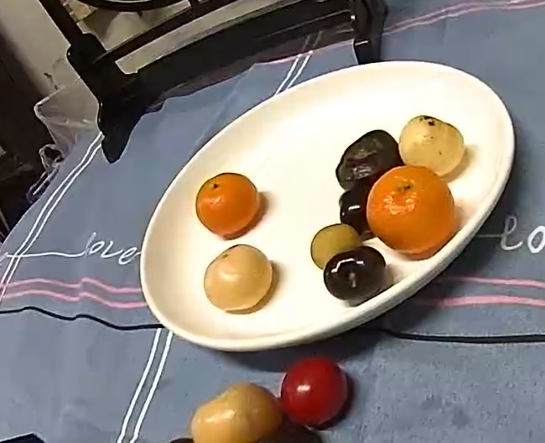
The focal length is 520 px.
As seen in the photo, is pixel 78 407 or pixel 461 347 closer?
pixel 461 347

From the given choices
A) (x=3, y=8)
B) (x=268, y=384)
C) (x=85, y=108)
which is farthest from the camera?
(x=3, y=8)

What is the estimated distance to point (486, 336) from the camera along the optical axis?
218mm

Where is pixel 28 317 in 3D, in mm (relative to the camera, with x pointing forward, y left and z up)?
(458, 241, -80)

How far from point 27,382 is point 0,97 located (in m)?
1.430

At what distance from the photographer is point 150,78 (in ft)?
2.100

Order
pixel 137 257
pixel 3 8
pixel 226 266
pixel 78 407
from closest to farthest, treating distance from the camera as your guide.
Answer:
pixel 226 266, pixel 78 407, pixel 137 257, pixel 3 8

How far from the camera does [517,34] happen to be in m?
0.378

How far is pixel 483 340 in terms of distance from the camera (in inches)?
8.56

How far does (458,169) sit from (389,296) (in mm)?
119

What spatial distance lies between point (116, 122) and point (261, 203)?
355 millimetres

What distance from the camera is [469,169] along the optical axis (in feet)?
0.961

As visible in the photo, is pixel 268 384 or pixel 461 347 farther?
pixel 268 384

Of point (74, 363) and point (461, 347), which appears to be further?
point (74, 363)

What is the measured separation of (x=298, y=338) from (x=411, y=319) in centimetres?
6.0

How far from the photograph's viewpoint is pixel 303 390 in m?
0.227

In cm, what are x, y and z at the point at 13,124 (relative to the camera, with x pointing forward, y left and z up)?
(155.3, 86.9, 35.3)

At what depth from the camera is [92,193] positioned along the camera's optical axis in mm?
575

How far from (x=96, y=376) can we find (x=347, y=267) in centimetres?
21.2

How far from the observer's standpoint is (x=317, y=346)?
267 mm

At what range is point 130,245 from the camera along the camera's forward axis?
1.474 ft

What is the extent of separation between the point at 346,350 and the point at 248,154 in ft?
0.697

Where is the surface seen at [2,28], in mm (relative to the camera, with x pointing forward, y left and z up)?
(1520, 946, 693)
